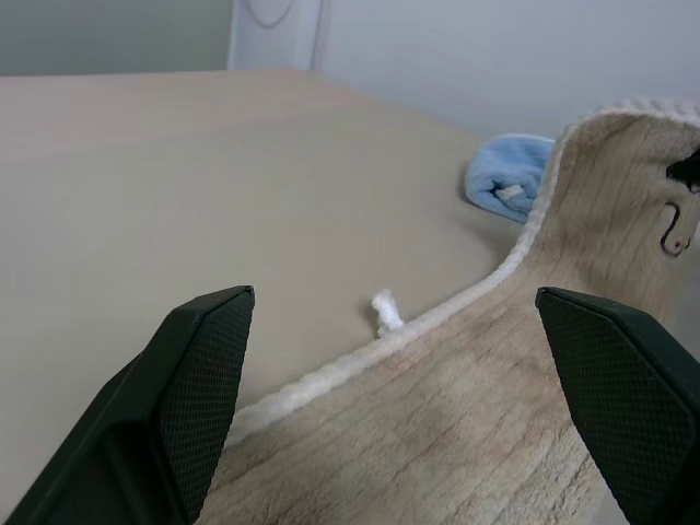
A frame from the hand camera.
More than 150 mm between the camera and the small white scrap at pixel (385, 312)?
yes
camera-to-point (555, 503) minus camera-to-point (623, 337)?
around 81 mm
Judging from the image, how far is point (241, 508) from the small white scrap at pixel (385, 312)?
around 116 mm
